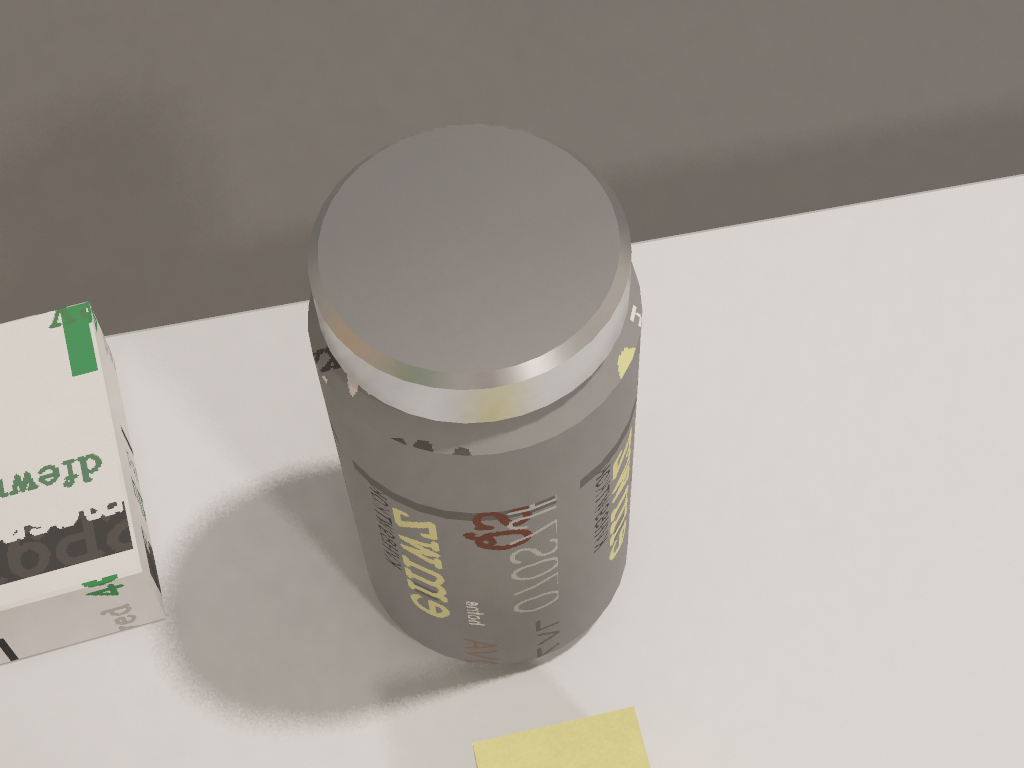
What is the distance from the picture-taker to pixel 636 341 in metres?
0.299

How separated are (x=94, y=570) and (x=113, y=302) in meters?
0.238

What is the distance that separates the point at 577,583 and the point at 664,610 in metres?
0.042

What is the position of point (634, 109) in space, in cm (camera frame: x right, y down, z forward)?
(4.0, -9.0, 55.1)

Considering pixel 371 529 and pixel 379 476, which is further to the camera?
pixel 371 529

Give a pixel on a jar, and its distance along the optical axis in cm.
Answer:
[481, 384], 27.4 cm

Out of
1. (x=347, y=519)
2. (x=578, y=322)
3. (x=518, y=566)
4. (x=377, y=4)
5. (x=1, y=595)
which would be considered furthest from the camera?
(x=377, y=4)

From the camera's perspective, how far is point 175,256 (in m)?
0.571

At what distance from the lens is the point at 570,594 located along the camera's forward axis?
0.352 meters

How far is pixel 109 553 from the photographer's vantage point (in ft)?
1.200

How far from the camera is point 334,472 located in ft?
1.328

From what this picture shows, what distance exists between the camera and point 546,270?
284mm

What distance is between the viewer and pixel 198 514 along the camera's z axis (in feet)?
1.313

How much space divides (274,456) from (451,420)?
0.133 metres

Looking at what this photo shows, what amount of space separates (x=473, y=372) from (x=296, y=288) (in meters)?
0.336

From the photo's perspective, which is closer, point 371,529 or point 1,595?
point 371,529

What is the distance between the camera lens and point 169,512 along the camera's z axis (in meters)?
0.401

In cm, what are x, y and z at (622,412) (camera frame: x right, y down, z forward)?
(2.0, 0.5, 30.8)
